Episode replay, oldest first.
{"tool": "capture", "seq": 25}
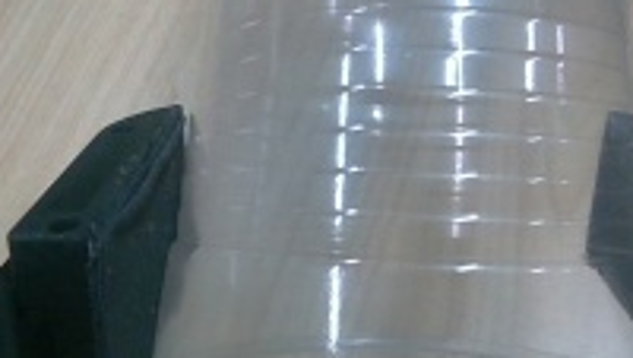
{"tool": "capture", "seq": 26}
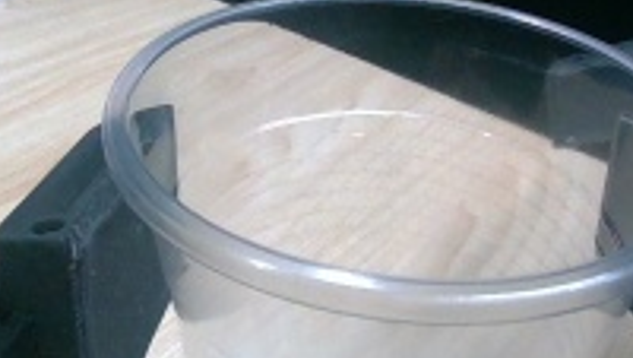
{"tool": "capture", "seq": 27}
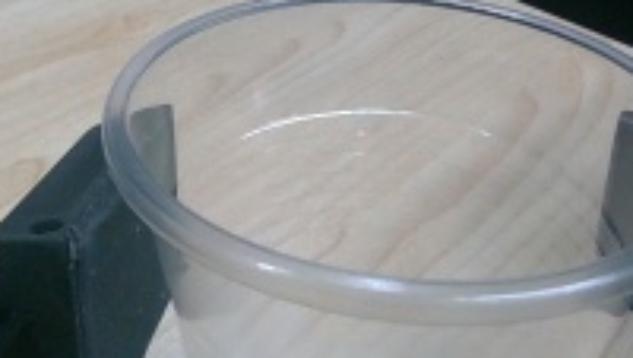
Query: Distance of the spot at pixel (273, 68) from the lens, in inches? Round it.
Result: approx. 4 in
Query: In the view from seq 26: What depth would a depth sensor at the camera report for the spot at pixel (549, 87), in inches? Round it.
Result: approx. 4 in
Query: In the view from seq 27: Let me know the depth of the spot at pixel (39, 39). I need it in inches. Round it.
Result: approx. 12 in
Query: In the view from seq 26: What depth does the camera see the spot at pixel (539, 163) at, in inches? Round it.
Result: approx. 4 in
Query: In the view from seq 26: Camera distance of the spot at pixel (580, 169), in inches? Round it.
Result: approx. 4 in
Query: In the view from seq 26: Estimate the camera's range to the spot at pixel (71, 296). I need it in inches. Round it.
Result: approx. 3 in
